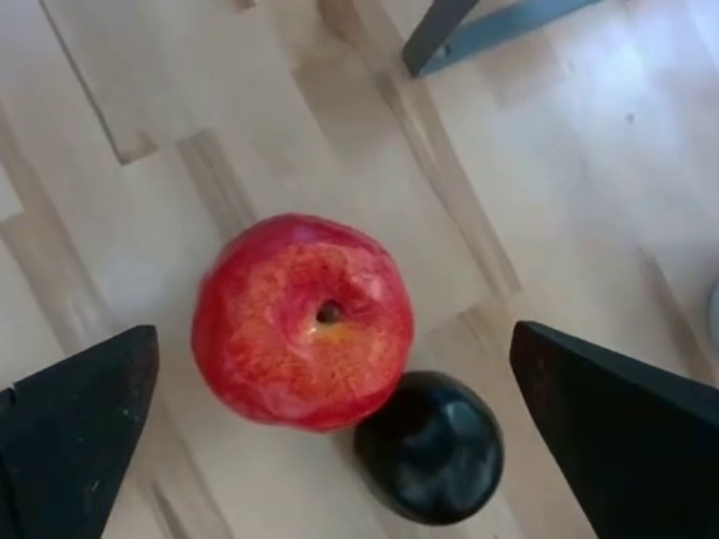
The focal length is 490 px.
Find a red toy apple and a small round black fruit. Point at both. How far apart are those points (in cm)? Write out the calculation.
Red toy apple: pixel (303, 318), depth: about 15.2 cm
Small round black fruit: pixel (430, 446), depth: about 18.0 cm
Difference across the image: about 6.9 cm
Depth difference = 18.0 - 15.2 = 2.8 cm
Straight-line distance = sqrt(difference across the image^2 + depth difference^2) = sqrt(6.9^2 + 2.8^2) = 7.4 cm
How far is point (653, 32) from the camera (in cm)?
26.0
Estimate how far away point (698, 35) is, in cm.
26.4
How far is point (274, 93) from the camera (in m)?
0.225
